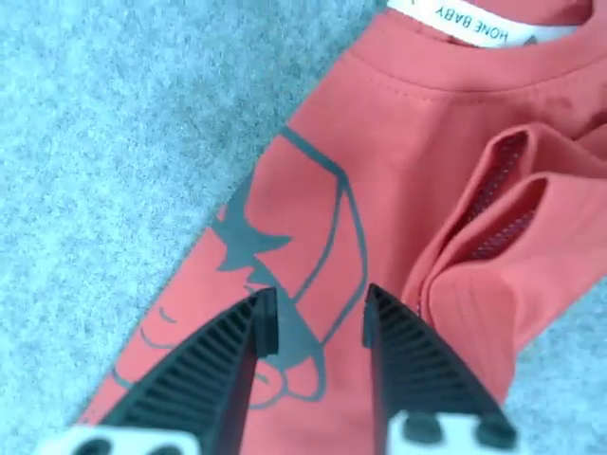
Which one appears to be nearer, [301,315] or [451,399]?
[451,399]

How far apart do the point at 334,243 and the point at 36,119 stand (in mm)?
151

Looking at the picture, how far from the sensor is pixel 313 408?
189 millimetres

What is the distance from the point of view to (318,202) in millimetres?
176

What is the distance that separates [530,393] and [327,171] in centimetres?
12.4

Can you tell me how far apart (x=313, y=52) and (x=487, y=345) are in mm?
129

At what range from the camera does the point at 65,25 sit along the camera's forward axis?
194 mm

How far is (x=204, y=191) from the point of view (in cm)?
19.0

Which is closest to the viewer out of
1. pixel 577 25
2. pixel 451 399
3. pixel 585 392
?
pixel 451 399

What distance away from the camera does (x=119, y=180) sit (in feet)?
0.65

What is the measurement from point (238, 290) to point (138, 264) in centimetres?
5.1

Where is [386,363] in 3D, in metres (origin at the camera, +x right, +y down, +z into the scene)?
(0.019, 0.030, 0.095)

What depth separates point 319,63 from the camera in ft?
0.58

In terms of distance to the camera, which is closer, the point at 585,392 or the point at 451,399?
the point at 451,399

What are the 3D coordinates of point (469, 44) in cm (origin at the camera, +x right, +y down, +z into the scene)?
(5.8, -6.3, 14.8)

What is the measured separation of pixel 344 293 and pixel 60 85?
0.525 ft

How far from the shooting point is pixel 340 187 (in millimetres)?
173

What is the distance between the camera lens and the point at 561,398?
17.6 cm

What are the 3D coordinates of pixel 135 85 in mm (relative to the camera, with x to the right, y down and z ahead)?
(-74, -64, 191)

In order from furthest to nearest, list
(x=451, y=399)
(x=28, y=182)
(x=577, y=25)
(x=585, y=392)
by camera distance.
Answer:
1. (x=28, y=182)
2. (x=585, y=392)
3. (x=577, y=25)
4. (x=451, y=399)

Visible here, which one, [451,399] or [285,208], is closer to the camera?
[451,399]

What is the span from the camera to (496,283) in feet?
0.43

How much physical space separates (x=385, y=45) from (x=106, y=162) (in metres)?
0.13
